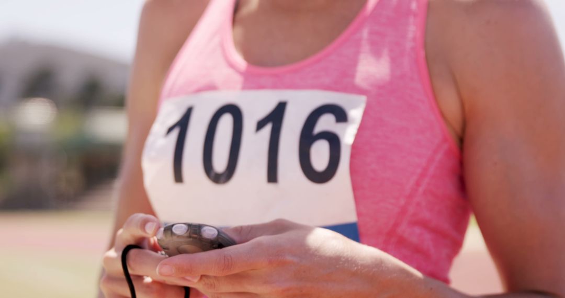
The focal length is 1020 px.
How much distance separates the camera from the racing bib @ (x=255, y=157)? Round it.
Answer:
40 inches.
